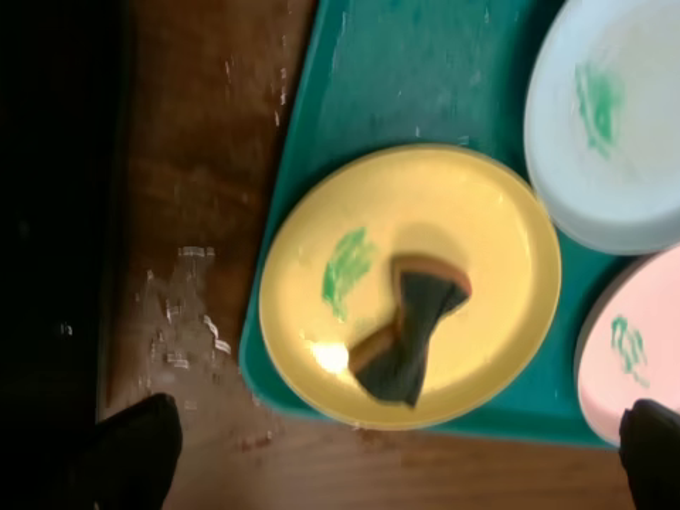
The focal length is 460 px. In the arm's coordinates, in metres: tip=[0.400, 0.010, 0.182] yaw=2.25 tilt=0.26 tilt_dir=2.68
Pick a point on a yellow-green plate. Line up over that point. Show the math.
Yellow-green plate: at (421, 199)
Spot straight below the gripper: (327, 209)
Error right in the image ~ 0.056 m
Error up in the image ~ 0.002 m
Image right, in the arm's axes = (cos(yaw), sin(yaw)) = (cos(2.25), sin(2.25)) = (-0.628, 0.778)
Image up, in the arm's axes = (-sin(yaw), cos(yaw)) = (-0.778, -0.628)
Move = error right * image right + error up * image up = 0.056 * (-0.628, 0.778) + 0.002 * (-0.778, -0.628) = (-0.037, 0.042) m
Goal = tip + move = (0.400, 0.010) + (-0.037, 0.042) = (0.363, 0.052) m
Length of the move = sqrt((-0.037)**2 + 0.042**2) = 0.056 m
Lined up before moving (within 0.02 m)? 0.056 >= 0.02, so no
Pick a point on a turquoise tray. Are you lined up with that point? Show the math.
Turquoise tray: at (418, 65)
Spot straight below the gripper: (327, 209)
Error right in the image ~ 0.053 m
Error up in the image ~ 0.075 m
Image right, in the arm's axes = (cos(yaw), sin(yaw)) = (cos(2.25), sin(2.25)) = (-0.628, 0.778)
Image up, in the arm's axes = (-sin(yaw), cos(yaw)) = (-0.778, -0.628)
Move = error right * image right + error up * image up = 0.053 * (-0.628, 0.778) + 0.075 * (-0.778, -0.628) = (-0.092, -0.006) m
Goal = tip + move = (0.400, 0.010) + (-0.092, -0.006) = (0.308, 0.004) m
Length of the move = sqrt((-0.092)**2 + (-0.006)**2) = 0.092 m
Lined up (within 0.02 m)? 0.092 >= 0.02, so no
